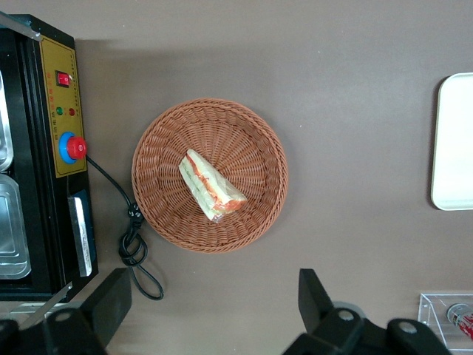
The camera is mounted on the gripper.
Horizontally in the camera view, the space between the sandwich and the red button @ 70,148 lies on which side of the sandwich, right or left?
left

Is there more horizontal room between the red button @ 70,148 and the left edge of the photo than between it and the right edge?
no

